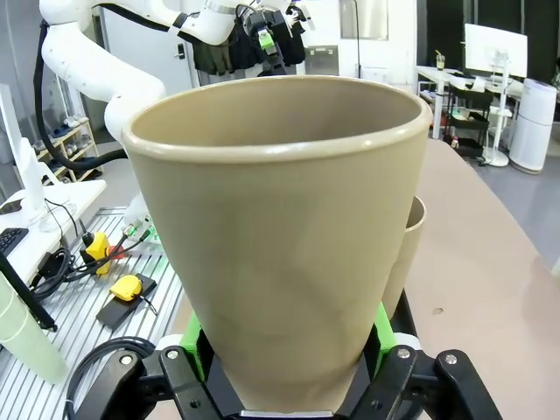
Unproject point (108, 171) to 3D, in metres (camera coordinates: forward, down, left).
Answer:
(3.042, -0.524, 1.869)

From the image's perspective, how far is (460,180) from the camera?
0.637m

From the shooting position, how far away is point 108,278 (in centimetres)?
68.1

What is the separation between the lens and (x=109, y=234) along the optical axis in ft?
2.697

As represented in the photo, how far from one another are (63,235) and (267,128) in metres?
0.901

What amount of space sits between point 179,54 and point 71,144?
171.2 centimetres

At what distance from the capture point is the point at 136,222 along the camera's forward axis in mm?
732

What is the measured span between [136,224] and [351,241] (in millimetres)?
764

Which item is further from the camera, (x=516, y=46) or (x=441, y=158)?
(x=516, y=46)

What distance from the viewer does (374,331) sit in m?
0.114

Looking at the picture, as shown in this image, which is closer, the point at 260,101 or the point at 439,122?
the point at 260,101

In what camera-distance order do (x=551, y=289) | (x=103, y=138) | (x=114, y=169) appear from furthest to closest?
(x=103, y=138) > (x=114, y=169) > (x=551, y=289)

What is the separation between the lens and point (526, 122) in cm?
217.8

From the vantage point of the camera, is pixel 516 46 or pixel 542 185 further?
pixel 542 185

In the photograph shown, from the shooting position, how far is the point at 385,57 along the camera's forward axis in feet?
11.238

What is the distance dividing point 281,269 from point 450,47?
451.9cm

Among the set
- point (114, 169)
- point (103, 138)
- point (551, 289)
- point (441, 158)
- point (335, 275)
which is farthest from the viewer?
point (103, 138)

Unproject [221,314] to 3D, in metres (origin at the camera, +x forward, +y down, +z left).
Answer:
(0.083, 0.026, 0.017)

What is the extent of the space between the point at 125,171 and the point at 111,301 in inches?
108.59

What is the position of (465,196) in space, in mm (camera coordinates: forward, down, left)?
(585, -50, -379)

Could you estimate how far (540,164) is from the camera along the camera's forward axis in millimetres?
2277

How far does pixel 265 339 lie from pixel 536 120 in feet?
10.341

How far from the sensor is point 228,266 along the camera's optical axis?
0.224 ft
